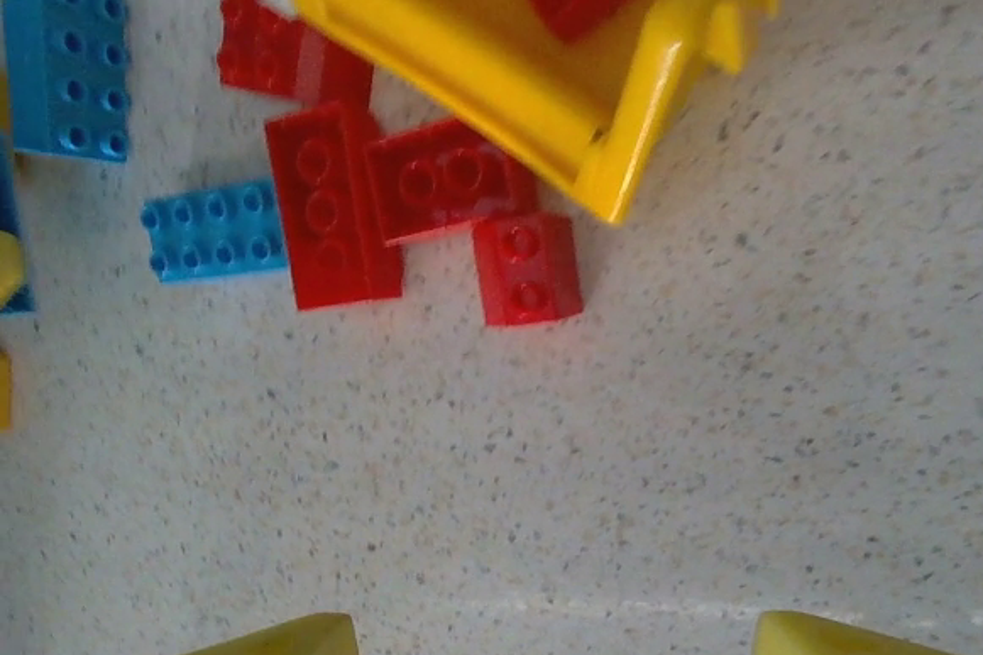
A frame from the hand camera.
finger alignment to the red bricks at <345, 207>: Left 67 millimetres, then up 33 millimetres
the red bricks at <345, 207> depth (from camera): 216 millimetres
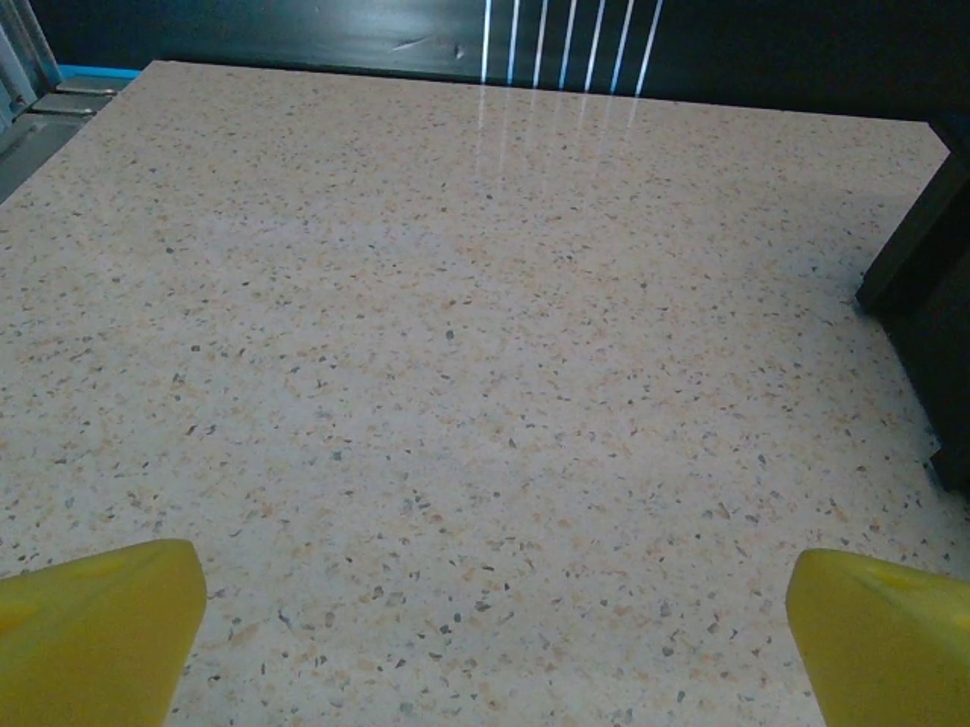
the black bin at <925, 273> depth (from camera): 236 millimetres
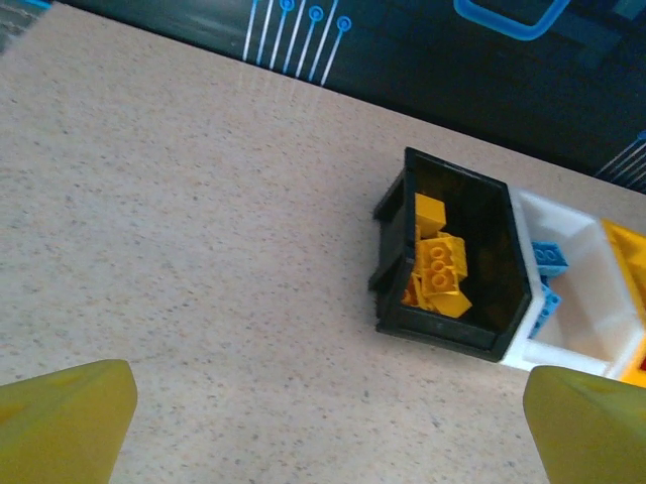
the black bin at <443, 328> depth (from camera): 335 millimetres
